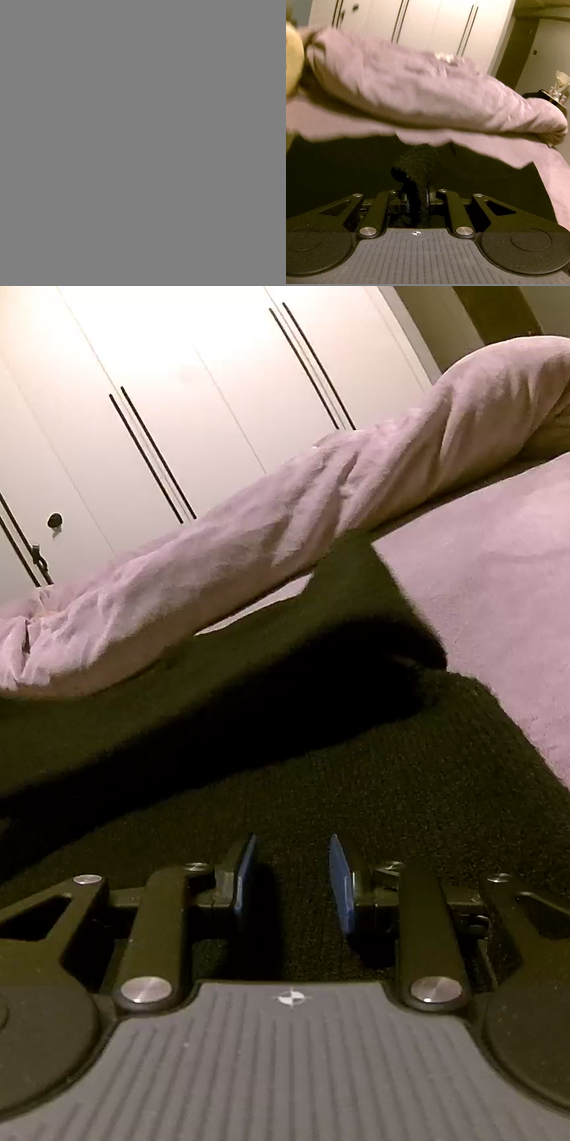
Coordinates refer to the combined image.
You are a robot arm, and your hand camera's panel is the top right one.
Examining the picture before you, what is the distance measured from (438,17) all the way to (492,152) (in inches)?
70.88

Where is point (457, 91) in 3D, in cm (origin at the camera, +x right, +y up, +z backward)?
(8.8, 14.6, -45.4)

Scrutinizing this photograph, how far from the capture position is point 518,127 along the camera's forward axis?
0.556 m

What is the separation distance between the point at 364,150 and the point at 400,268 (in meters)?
0.278

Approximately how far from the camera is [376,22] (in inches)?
57.33

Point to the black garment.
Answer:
(417,170)

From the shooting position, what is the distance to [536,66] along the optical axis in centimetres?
219.7

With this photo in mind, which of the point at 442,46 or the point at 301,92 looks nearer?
the point at 301,92

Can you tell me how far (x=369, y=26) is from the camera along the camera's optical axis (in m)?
1.473

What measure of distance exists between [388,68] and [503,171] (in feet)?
1.447

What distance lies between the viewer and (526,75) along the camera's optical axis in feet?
8.098

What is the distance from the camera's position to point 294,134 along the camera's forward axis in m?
0.250

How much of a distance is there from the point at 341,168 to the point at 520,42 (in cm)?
381.6

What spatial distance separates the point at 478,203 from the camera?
3.28 inches

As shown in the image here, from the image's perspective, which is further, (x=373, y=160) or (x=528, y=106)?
(x=528, y=106)

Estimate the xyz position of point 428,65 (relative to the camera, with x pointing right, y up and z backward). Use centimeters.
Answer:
(0.8, 39.6, -78.2)

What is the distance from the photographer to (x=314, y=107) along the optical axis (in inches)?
15.50

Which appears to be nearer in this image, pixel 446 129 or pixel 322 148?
pixel 322 148
